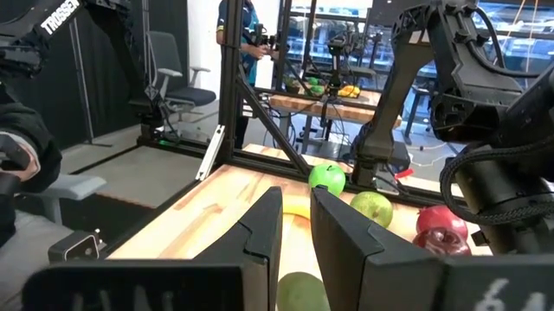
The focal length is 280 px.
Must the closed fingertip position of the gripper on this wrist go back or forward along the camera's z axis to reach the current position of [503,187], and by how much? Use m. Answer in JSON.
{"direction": "forward", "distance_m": 0.100}

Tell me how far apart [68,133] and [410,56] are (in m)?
3.20

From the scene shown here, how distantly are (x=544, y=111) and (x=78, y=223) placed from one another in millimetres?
2199

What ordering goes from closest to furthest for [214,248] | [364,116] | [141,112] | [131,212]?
[214,248], [141,112], [364,116], [131,212]

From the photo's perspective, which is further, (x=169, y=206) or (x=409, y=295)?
(x=169, y=206)

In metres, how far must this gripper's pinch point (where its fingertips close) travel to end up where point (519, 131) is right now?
0.19

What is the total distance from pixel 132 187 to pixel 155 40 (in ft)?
5.58

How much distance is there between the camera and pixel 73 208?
6.279ft

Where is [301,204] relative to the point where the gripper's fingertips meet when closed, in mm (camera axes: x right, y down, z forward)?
(46, 90, 482)

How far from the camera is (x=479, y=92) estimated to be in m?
0.27

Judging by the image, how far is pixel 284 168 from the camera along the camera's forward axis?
73.3 centimetres

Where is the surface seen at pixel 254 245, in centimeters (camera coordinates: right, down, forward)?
(-0.5, 2.1, 6.2)

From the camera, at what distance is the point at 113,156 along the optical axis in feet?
9.00

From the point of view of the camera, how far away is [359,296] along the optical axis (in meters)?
0.06

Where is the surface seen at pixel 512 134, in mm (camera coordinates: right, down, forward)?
(173, -13, 201)

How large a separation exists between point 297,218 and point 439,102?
357 millimetres

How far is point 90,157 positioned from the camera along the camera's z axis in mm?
2687

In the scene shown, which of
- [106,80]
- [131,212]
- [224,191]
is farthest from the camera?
[106,80]

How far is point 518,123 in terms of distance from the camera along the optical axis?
0.20 metres

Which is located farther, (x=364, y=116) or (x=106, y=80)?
(x=106, y=80)

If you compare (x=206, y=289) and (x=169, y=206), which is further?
(x=169, y=206)

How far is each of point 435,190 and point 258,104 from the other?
513 mm

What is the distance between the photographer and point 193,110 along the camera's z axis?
3560mm

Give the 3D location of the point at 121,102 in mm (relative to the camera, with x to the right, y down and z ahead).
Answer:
(-1761, -581, 3199)

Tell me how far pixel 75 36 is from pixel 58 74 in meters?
0.39

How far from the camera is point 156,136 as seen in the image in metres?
0.81

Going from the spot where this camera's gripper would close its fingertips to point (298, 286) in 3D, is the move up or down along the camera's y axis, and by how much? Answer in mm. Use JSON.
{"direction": "down", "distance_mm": 141}
